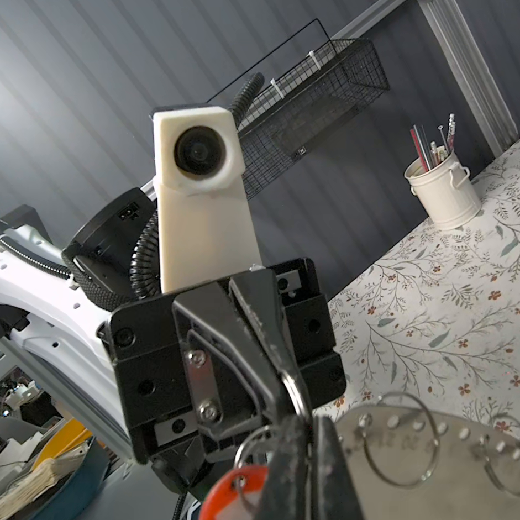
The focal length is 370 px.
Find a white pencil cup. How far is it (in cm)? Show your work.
Pixel: (441, 187)
Endpoints: (434, 168), (459, 225)
Span in the image = √((459 − 434)² + (225 − 168)²) = 62 px
Physical span ≈ 11.3 cm
Distance from the camera = focal length × physical span / span in the image = 370 × 11.3 / 62 = 67.4 cm
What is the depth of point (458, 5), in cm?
74.7
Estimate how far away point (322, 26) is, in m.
0.72
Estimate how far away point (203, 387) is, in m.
0.15
